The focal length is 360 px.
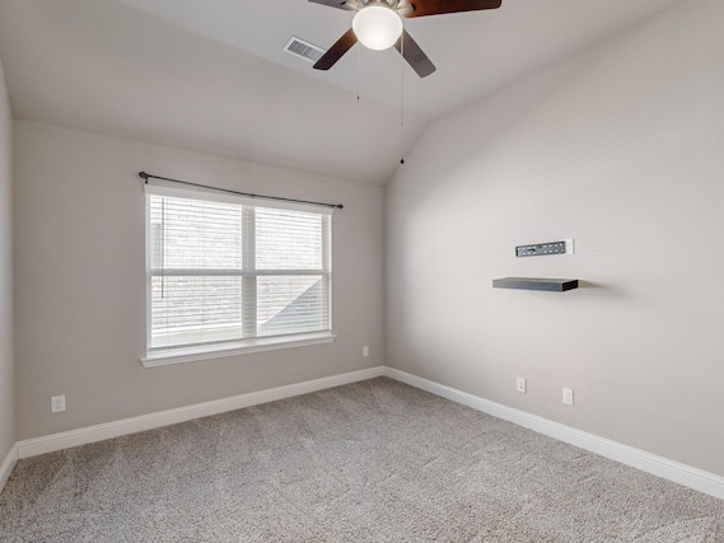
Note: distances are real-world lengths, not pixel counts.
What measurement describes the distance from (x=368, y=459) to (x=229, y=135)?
2.83 meters

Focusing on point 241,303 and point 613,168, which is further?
point 241,303

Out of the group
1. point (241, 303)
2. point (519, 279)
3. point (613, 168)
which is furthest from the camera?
point (241, 303)

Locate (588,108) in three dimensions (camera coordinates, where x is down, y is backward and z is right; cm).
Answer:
(-115, -253, 159)

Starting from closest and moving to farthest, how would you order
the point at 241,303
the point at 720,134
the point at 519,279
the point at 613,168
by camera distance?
the point at 720,134, the point at 613,168, the point at 519,279, the point at 241,303

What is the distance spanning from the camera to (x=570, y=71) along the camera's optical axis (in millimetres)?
2613

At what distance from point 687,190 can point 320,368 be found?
335 cm

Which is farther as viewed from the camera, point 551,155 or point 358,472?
point 551,155

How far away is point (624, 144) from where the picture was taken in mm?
2351

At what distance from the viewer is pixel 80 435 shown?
8.75 ft

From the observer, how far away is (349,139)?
11.8 ft

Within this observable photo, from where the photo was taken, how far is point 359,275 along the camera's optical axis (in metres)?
4.21

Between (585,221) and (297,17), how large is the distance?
2355 mm

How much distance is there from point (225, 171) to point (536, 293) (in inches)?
114

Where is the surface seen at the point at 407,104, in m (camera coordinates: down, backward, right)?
(-1.55, -3.35, 0.43)

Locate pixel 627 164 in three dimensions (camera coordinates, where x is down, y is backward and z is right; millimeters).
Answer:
(-695, -2338, 1730)

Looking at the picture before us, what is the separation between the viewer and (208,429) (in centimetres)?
294

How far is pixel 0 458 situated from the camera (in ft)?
7.12

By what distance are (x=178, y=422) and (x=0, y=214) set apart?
1.95 meters

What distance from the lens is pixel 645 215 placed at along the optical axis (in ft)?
7.43

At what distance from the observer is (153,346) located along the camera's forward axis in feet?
10.00

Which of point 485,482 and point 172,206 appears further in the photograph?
point 172,206

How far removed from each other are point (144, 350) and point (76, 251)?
91 cm
